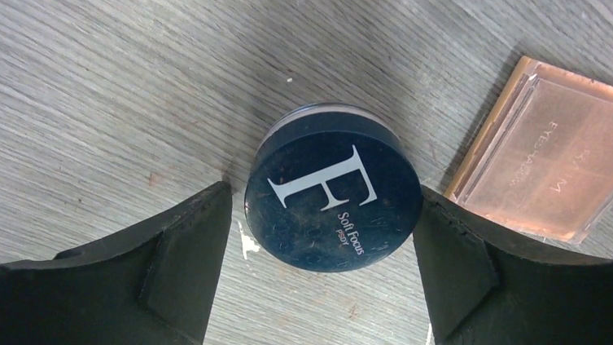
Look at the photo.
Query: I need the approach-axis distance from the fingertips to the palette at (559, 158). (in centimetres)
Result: 0.8 centimeters forward.
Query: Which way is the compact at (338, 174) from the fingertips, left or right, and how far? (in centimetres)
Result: 0.7 centimeters to the right.
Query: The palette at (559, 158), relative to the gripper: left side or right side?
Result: Going by the photo, right.
